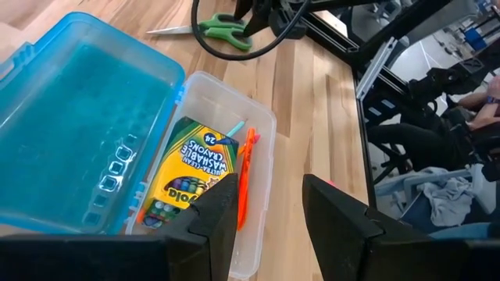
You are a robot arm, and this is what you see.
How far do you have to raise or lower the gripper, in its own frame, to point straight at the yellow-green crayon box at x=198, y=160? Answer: Move 5.0 centimeters down.
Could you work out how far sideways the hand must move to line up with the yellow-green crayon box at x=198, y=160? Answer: From here, 6.5 centimeters to the left.
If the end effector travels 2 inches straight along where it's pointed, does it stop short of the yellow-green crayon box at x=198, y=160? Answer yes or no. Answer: Yes
